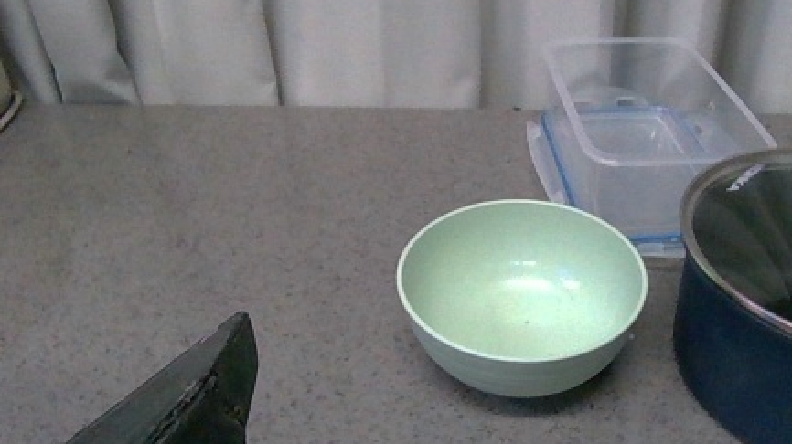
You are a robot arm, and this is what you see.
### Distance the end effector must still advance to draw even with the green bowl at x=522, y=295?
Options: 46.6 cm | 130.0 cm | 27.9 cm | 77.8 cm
27.9 cm

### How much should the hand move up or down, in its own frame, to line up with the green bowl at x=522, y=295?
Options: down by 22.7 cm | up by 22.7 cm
down by 22.7 cm

